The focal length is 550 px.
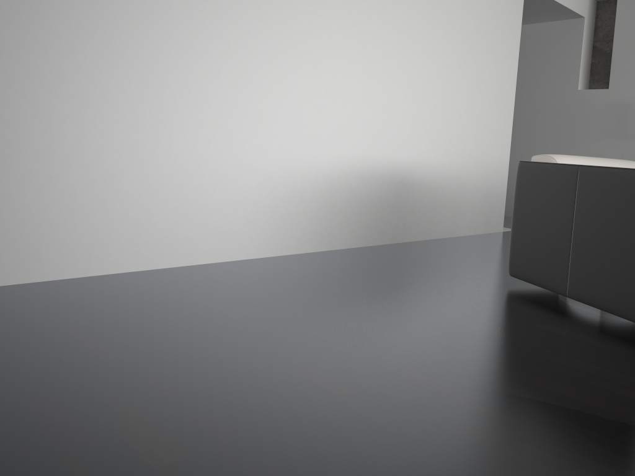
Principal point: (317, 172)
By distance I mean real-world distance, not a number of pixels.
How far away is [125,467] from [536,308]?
1.94 meters

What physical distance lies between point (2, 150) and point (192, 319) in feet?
3.37

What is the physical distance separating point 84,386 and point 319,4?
2.49 meters

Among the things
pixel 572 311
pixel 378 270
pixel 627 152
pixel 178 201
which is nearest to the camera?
pixel 572 311

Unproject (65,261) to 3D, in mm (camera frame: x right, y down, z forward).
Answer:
(-1092, 385, 2365)

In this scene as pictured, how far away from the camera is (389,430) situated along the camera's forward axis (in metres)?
1.28

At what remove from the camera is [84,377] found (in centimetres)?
144

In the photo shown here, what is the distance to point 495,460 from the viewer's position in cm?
119

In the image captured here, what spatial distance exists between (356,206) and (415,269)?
69 centimetres

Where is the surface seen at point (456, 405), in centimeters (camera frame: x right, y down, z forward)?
(37, 61, 144)

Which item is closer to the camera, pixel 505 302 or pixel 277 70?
pixel 505 302

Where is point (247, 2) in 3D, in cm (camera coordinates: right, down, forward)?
(-37, -90, 290)

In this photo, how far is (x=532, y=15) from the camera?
19.7 ft

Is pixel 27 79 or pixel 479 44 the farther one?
pixel 479 44

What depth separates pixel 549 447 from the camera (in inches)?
49.7

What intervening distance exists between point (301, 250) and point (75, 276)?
4.36ft

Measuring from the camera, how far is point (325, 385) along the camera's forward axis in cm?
150

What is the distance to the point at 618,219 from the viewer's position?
88.7 inches

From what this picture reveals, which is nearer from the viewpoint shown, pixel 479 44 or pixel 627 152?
pixel 479 44

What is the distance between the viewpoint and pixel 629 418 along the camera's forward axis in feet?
4.71

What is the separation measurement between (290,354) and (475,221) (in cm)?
332

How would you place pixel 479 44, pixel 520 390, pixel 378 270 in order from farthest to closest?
pixel 479 44, pixel 378 270, pixel 520 390

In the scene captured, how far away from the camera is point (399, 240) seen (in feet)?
13.0
